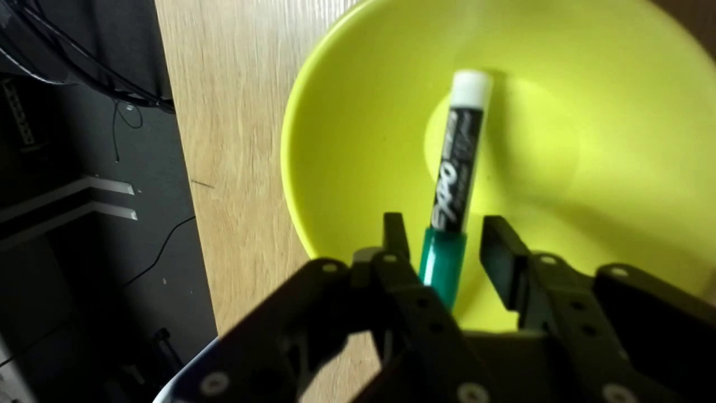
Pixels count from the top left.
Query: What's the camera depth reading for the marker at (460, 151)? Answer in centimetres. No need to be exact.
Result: roughly 19 centimeters
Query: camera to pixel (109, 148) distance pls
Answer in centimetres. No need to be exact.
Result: roughly 211 centimeters
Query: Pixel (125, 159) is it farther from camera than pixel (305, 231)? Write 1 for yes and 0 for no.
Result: 1
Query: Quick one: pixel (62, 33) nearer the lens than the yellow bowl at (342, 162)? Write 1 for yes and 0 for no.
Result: 0
